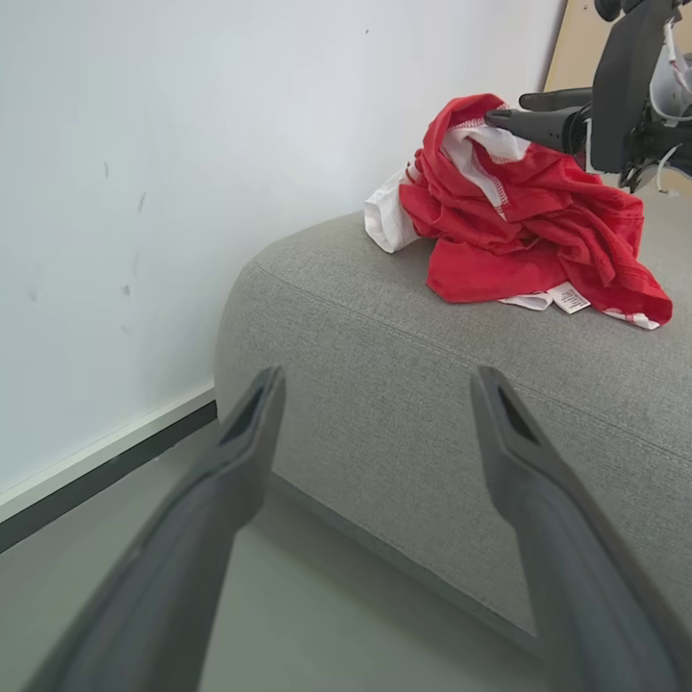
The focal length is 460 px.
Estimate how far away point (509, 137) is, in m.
0.348
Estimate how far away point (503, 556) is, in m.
0.397
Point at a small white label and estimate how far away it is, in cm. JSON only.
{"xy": [563, 294], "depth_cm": 42.0}
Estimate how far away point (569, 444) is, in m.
0.352
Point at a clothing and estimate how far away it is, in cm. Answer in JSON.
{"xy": [533, 227], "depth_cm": 39.8}
